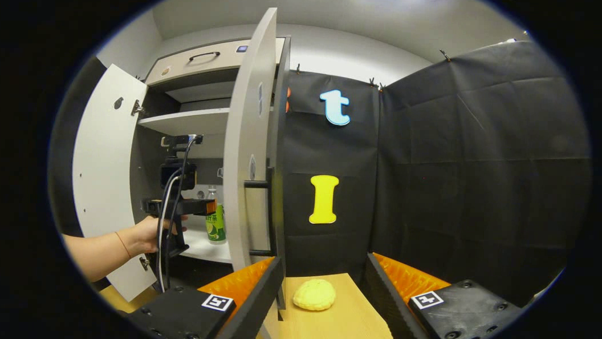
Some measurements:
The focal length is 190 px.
### depth from camera for the surface at (429, 294)
Measure in cm.
5.2 centimetres

### What is the distance between the camera and the surface at (202, 281) in cm?
52.7 centimetres

### Find the distance between the surface at (312, 92) and the camera. Measure in cm.
109.7 centimetres

### I'm trying to figure out if the surface at (314, 80) or the surface at (322, 287) is closer to the camera. Which?
the surface at (322, 287)

### How far is it from the surface at (312, 199) over to the surface at (314, 80) in cm?
88.6 centimetres

### Estimate the distance from the camera to the surface at (312, 199). Measure in cm.
103.7 centimetres

### What is the distance between the camera and the surface at (324, 196) in cm?
104.6 centimetres

